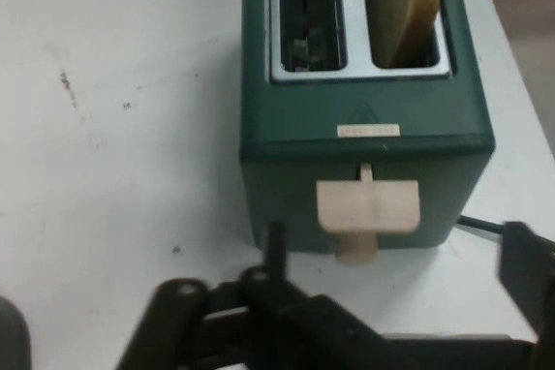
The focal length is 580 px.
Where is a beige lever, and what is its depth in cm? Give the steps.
Location: (369, 206)
Endpoints: (323, 229), (418, 193)
Apparent size = sqrt((418 - 323)**2 + (229 - 193)**2) = 102 px
True size ~ 5.2 cm
Distance from the camera = focal length * true size / apparent size = 580 * 5.2 / 102 = 29.6 cm
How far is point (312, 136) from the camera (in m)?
0.29
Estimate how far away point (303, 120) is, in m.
0.29
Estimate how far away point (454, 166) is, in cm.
29.6
